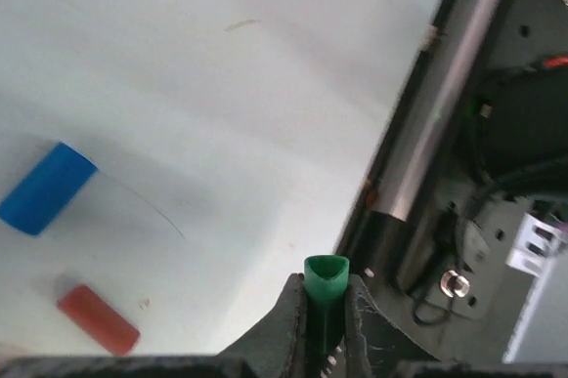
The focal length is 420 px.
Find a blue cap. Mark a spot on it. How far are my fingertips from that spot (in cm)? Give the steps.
Where the fingertips would meet: at (328, 282), depth ≈ 14.9 cm
Blue cap: at (31, 206), depth ≈ 13.7 cm
Forward = object depth - fingertip depth = 13.7 - 14.9 = -1.2 cm
Right of the fingertips ≈ -9.8 cm
Down from the fingertips ≈ -2.6 cm
Straight-line distance = √(forward² + right² + down²) = √((-1.2)² + (-9.8)² + (-2.6)²) = 10.2 cm
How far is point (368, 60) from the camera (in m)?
0.194
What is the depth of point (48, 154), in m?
0.140
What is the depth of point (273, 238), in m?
0.188
